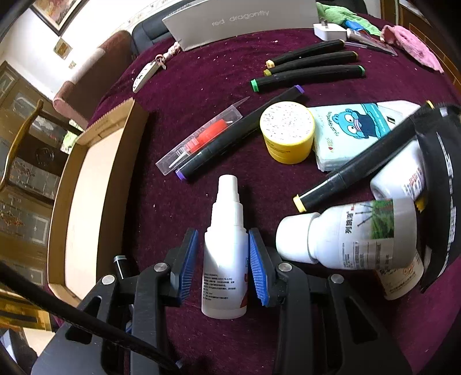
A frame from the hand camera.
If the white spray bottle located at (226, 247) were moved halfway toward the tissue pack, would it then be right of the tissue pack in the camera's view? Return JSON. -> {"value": "no"}
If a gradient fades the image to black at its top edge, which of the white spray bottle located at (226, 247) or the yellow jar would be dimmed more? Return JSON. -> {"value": "the yellow jar"}
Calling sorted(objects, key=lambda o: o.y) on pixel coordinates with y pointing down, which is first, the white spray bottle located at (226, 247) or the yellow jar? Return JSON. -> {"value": "the yellow jar"}
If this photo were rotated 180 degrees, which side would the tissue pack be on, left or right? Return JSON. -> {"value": "left"}
